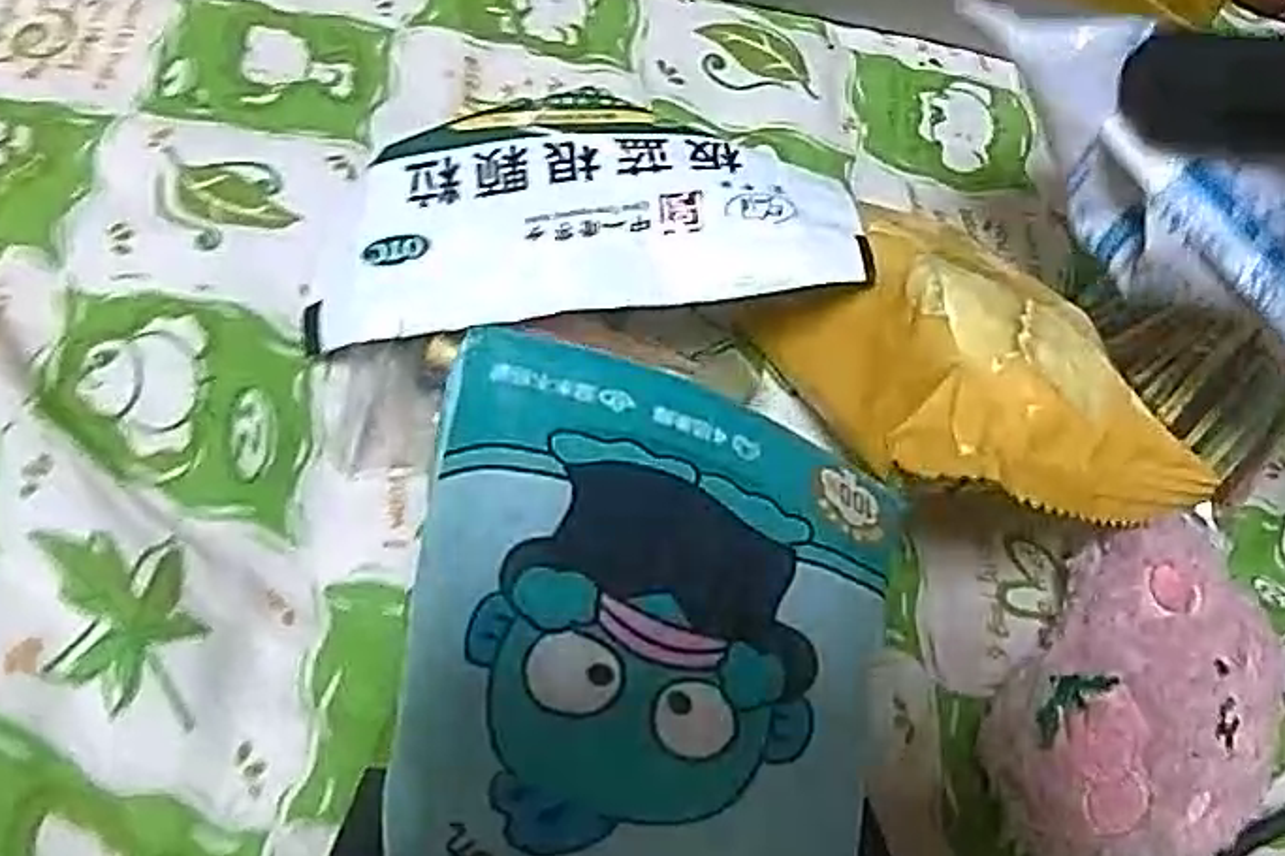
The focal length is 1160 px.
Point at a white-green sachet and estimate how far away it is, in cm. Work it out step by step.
Pixel: (599, 228)
Edge pixels: (318, 246), (836, 179)
Apparent size = √((836 - 318)² + (246 - 179)²) = 522 px
Actual size ≈ 8.2 cm
Depth = focal length · actual size / apparent size = 1160 · 8.2 / 522 = 18.2 cm
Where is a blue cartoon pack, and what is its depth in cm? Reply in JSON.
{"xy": [646, 717], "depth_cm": 9.8}
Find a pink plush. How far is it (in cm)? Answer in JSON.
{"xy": [1135, 717], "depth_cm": 15.2}
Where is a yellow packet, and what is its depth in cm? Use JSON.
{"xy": [1013, 379], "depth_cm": 15.3}
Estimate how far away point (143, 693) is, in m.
0.139
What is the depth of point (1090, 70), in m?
0.166
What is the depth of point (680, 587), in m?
0.105
